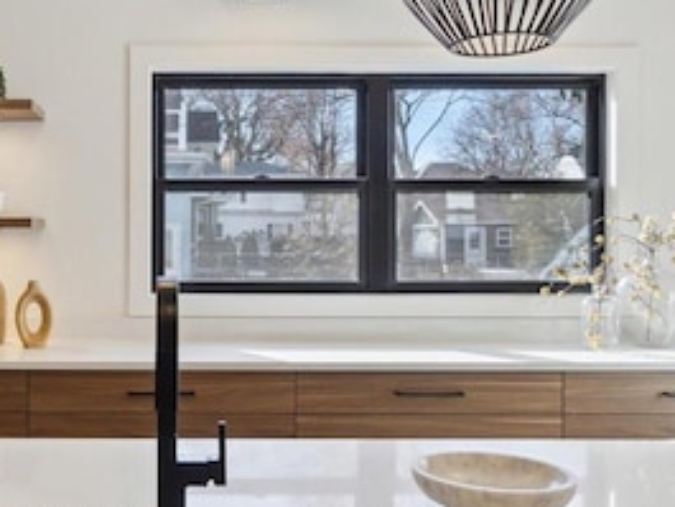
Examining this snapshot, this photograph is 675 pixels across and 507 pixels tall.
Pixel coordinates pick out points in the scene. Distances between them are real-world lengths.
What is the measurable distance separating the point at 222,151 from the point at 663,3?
180 cm

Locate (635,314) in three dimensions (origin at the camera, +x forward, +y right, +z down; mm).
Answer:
(3693, 1116, 232)

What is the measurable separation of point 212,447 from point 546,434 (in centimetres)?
178

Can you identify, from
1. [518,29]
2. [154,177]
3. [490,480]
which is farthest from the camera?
[154,177]

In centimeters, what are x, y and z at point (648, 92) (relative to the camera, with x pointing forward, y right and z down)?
(371, 117, -63)

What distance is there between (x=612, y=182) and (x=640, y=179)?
0.32ft

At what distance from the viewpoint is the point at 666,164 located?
3.72 meters

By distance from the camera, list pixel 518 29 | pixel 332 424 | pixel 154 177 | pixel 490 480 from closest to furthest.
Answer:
pixel 518 29, pixel 490 480, pixel 332 424, pixel 154 177

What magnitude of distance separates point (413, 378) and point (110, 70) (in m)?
1.61

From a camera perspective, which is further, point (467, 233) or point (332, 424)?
point (467, 233)

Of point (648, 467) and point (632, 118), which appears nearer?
point (648, 467)

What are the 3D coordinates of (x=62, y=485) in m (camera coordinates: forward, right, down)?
(1.50, -0.48, 0.41)

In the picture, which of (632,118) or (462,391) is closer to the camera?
(462,391)

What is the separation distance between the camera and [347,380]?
2.93 metres

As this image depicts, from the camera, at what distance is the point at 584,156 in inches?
149

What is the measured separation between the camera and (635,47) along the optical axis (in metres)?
3.68

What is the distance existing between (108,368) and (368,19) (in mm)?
1695

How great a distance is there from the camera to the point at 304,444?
1852mm

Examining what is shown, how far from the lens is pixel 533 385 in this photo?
9.98 feet

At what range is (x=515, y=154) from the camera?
374cm

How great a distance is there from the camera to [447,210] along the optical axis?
370cm

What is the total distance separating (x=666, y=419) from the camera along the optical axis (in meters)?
3.11

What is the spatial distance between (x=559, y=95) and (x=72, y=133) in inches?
76.7
